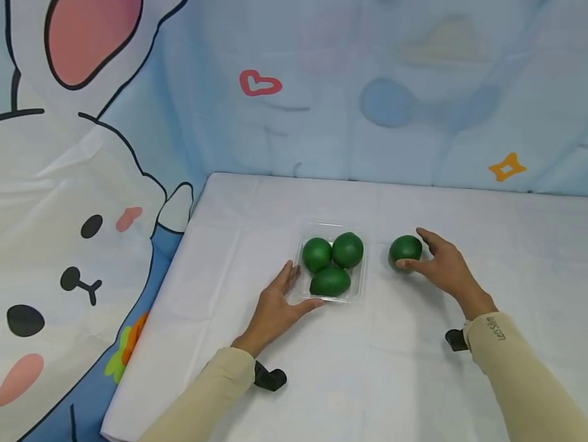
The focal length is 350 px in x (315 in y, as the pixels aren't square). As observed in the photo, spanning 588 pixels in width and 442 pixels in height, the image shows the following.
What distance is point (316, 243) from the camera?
0.65 meters

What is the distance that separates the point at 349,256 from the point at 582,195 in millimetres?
557

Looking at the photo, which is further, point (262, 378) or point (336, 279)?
point (336, 279)

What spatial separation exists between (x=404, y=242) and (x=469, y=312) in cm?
19.5

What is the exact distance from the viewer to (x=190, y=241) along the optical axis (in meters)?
0.73

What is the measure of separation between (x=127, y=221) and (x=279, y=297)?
10.97 inches

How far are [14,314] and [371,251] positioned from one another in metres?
0.55

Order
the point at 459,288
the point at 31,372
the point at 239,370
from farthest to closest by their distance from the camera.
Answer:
1. the point at 459,288
2. the point at 239,370
3. the point at 31,372

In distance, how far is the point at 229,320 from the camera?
616 millimetres

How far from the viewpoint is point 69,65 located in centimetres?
40.2

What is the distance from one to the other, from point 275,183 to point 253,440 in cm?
55.5

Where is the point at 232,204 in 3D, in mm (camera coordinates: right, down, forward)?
(-138, -40, 785)

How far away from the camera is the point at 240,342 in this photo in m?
0.51

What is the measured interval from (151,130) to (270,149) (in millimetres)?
259

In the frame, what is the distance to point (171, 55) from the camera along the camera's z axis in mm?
562

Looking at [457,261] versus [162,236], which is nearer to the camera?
[457,261]

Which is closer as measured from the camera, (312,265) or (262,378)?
(262,378)

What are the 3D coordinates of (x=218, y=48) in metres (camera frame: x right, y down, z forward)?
(-0.118, -0.298, 0.554)

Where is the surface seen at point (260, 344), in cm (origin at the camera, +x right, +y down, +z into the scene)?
(-4.8, 20.0, 50.4)

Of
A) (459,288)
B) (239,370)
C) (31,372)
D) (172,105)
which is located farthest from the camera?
(172,105)

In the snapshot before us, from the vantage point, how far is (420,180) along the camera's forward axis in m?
0.78

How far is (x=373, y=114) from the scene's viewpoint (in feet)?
2.05

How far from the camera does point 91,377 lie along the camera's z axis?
48.6 centimetres
